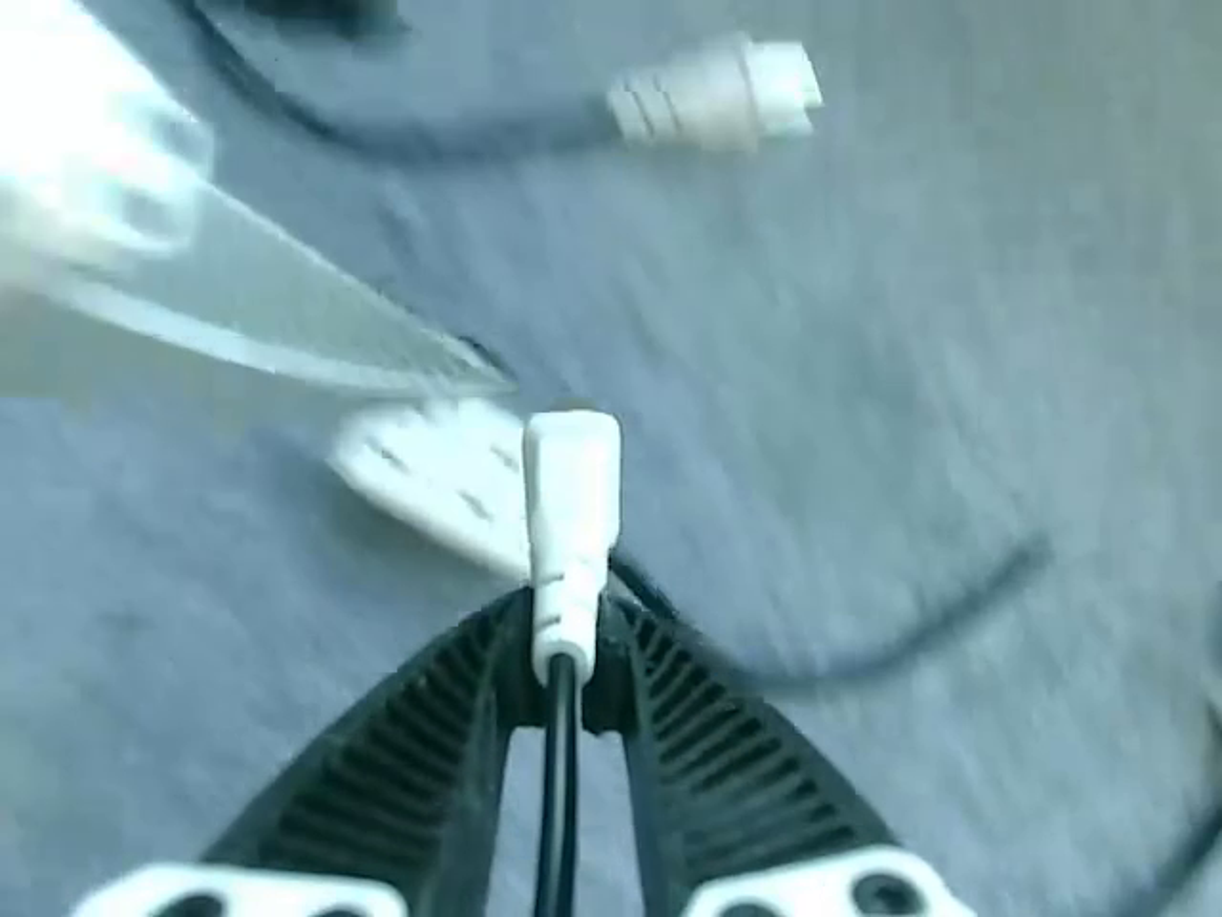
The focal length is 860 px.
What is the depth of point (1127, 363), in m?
0.224
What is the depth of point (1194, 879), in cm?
19.1
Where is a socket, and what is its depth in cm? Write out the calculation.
Location: (422, 474)
Endpoints: (418, 529), (486, 401)
Span in the image = √((486 - 418)² + (529 - 401)²) = 145 px
Real span ≈ 3.1 cm
Depth = focal length × real span / span in the image = 860 × 3.1 / 145 = 18.4 cm
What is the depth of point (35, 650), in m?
0.177
